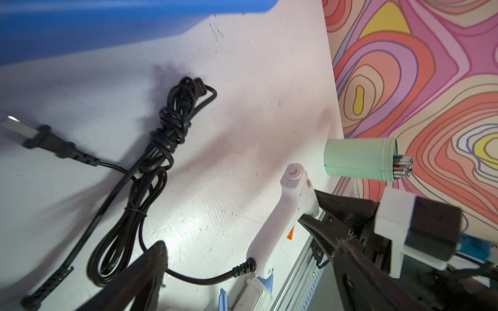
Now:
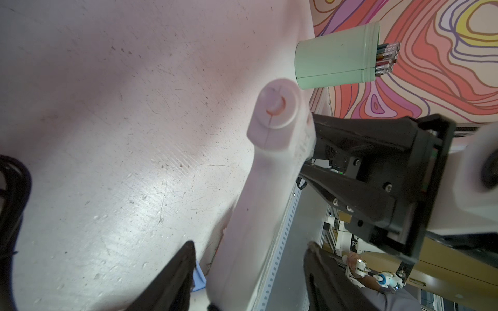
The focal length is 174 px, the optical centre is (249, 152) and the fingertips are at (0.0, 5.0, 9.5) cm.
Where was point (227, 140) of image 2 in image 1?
[264, 203]
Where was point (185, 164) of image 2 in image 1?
[234, 213]
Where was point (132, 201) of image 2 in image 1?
[199, 228]
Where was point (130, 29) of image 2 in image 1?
[229, 131]
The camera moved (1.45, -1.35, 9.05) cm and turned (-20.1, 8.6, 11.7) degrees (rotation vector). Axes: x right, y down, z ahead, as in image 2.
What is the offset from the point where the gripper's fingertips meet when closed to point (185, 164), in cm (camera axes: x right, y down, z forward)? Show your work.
In image 1: (234, 213)
Lens distortion: small
Corrected for the turn = (234, 213) rotated by (20.1, -8.6, -11.7) degrees = (215, 155)
Parallax in x = 215 - 185 = 30 px
Pixels from centre = 215 - 249 = -34 px
Depth = (focal length * move right - pixels from centre * move ahead) / parallax = (174 * 1.45 - (-34) * 9.05) / 30 = (252.3 - (-307.7)) / 30 = 560 / 30 = 18.7 cm
Right of the camera: about -7.0 cm
Down from the camera: about 1.2 cm
Offset = (right, down, depth) - fingertips = (-7.0, 1.2, 18.7) - (0.0, 5.0, 9.5) = (-7.0, -3.8, 9.2) cm
Would closing now pinch that exact spot? no
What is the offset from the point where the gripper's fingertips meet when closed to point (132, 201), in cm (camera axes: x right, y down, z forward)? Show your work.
In image 1: (199, 228)
Lens distortion: small
Corrected for the turn = (199, 228) rotated by (20.1, -8.6, -11.7) degrees = (185, 175)
Parallax in x = 185 - 132 = 53 px
Pixels from centre = 185 - 249 = -64 px
Depth = (focal length * move right - pixels from centre * move ahead) / parallax = (174 * 1.45 - (-64) * 9.05) / 53 = (252.3 - (-579.2)) / 53 = 831.5 / 53 = 15.7 cm
Right of the camera: about -10.6 cm
Down from the camera: about 4.1 cm
Offset = (right, down, depth) - fingertips = (-10.6, 4.1, 15.7) - (0.0, 5.0, 9.5) = (-10.6, -0.9, 6.2) cm
Would closing now pinch that exact spot? no
